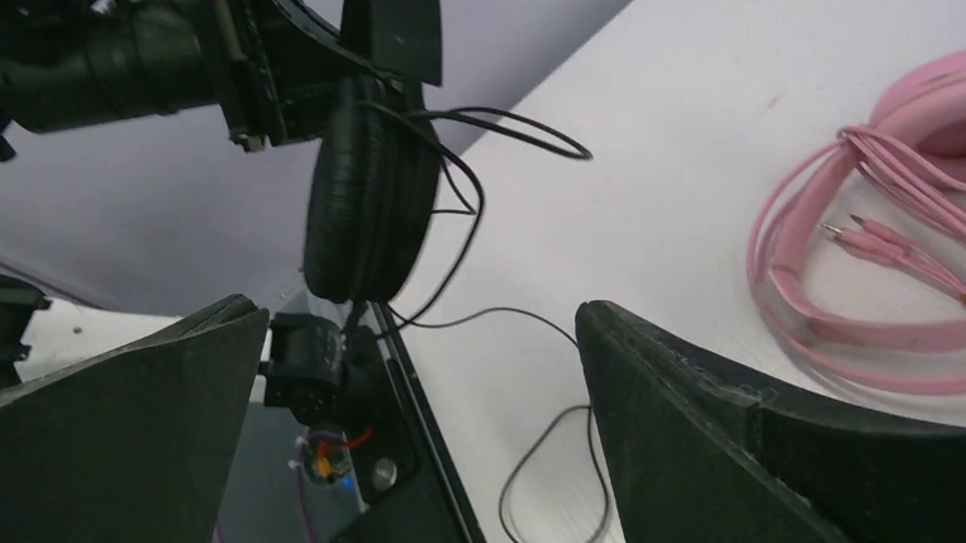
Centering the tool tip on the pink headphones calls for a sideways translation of 0.290 metres to the right.
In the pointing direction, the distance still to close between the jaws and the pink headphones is 0.170 metres.
